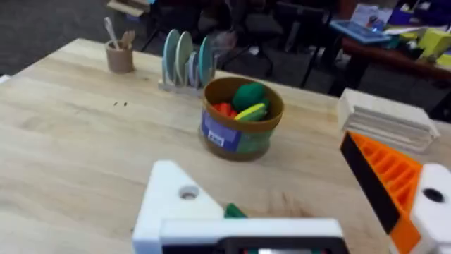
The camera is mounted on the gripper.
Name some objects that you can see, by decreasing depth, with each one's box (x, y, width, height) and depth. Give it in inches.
- green object: [385, 36, 15, 13], 56.3 in
- yellow box: [400, 32, 19, 9], 56.2 in
- yellow box: [437, 54, 14, 14], 53.3 in
- yellow box: [419, 28, 32, 28], 53.1 in
- beige utensil cup: [105, 41, 30, 32], 23.6 in
- pastel plate: [175, 31, 19, 49], 21.8 in
- pastel plate: [199, 36, 15, 51], 21.7 in
- pastel plate: [188, 52, 11, 35], 21.7 in
- pastel plate: [163, 30, 17, 51], 21.3 in
- red toy vegetable: [213, 102, 24, 16], 18.0 in
- green object: [232, 83, 33, 29], 17.4 in
- green object: [235, 103, 32, 18], 16.8 in
- brown round basket: [200, 78, 84, 83], 16.3 in
- green object: [224, 203, 23, 15], 13.9 in

